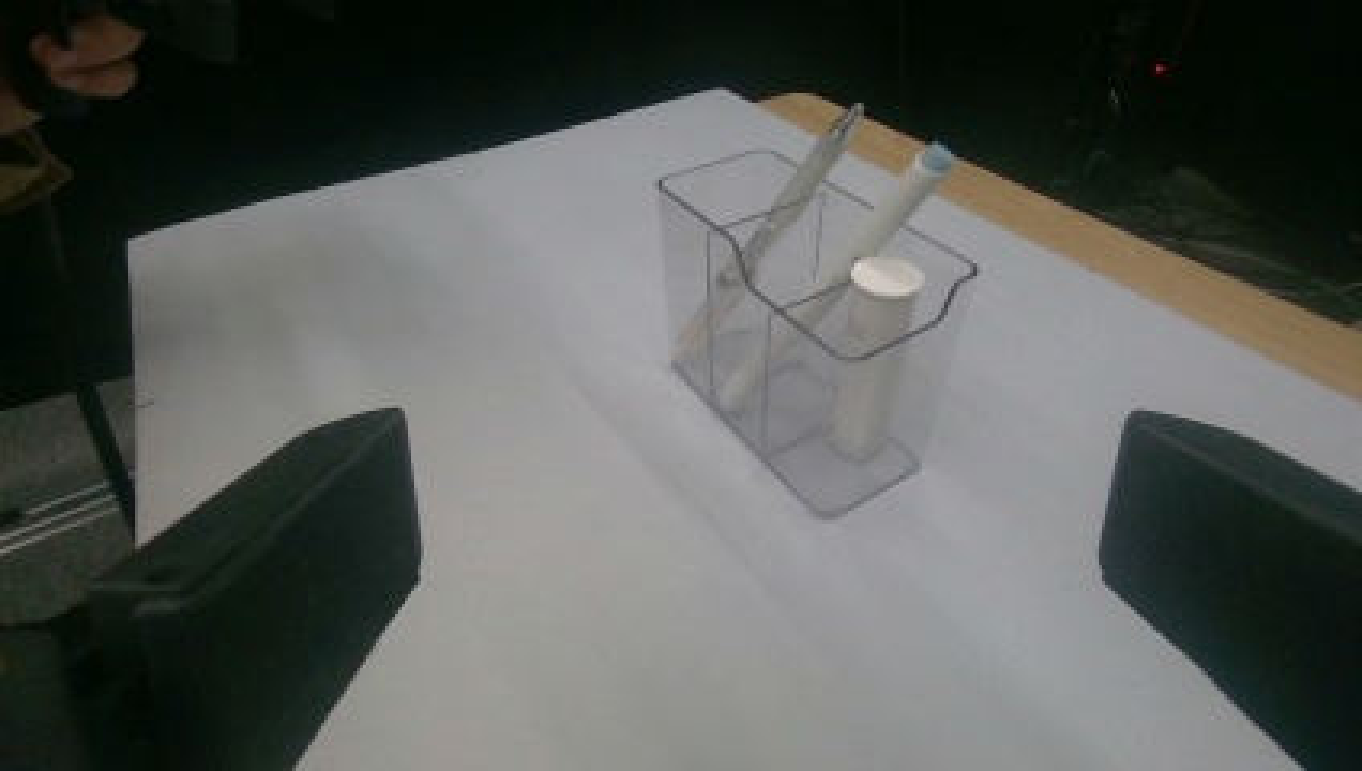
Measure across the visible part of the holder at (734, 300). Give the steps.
Actual size ≈ 13.1 cm
Edge pixels: (667, 261), (936, 411)
Apparent size = √((936 - 667)² + (411 - 261)²) = 308 px
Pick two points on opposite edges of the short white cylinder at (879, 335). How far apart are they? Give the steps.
Actual size ≈ 7.6 cm
Edge pixels: (864, 456), (890, 259)
Apparent size = √((890 - 864)² + (456 - 259)²) = 199 px
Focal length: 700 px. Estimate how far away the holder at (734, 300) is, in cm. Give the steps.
Depth = focal length · actual size / apparent size = 700 · 13.1 / 308 = 29.8 cm
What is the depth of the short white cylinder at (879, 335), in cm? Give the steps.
Depth = focal length · actual size / apparent size = 700 · 7.6 / 199 = 26.7 cm
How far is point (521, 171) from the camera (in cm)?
54.9
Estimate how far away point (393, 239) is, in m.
0.471
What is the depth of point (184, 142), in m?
1.012
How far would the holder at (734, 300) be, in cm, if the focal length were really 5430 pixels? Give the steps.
Depth = focal length · actual size / apparent size = 5430 · 13.1 / 308 = 231.0 cm
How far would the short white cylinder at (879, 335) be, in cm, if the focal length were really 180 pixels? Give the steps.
Depth = focal length · actual size / apparent size = 180 · 7.6 / 199 = 6.9 cm
